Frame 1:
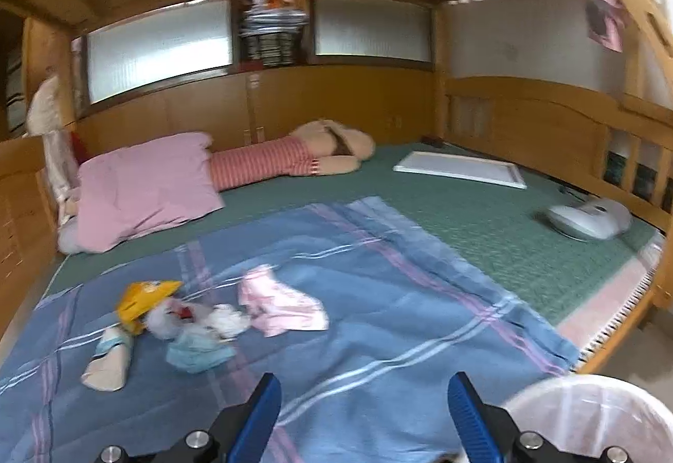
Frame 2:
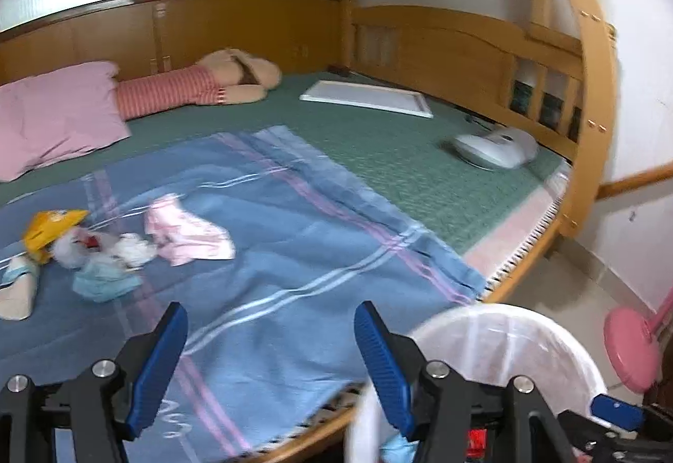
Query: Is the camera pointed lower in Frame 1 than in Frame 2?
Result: no
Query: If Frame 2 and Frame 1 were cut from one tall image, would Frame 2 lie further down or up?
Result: down
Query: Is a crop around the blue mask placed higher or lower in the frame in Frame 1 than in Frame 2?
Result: lower
